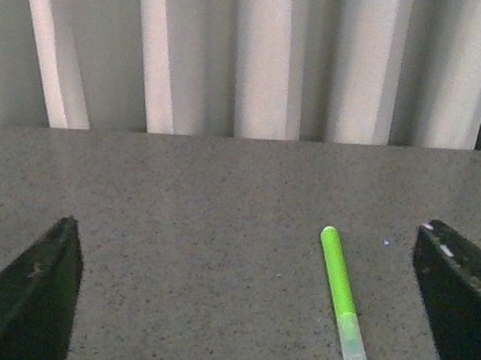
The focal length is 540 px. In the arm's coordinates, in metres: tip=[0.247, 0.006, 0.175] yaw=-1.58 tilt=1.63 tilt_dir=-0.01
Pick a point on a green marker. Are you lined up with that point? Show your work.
Green marker: pixel (337, 276)
Going straight down, the gripper lands: below the image
Gap right in the image ≈ 0.099 m
Gap up in the image ≈ 0.253 m
Image right, in the arm's axes = (cos(yaw), sin(yaw)) = (cos(-1.58), sin(-1.58)) = (-0.009, -1.000)
Image up, in the arm's axes = (-sin(yaw), cos(yaw)) = (1.000, -0.009)
Move = gap right × image right + gap up × image up = 0.099 × (-0.009, -1.000) + 0.253 × (1.000, -0.009) = (0.252, -0.101) m
New position = tip + move = (0.247, 0.006) + (0.252, -0.101) = (0.499, -0.095) m
Distance to move = √(0.252² + (-0.101)²) = 0.271 m
Lined up (within 0.02 m)? 0.271 ≥ 0.02, so no
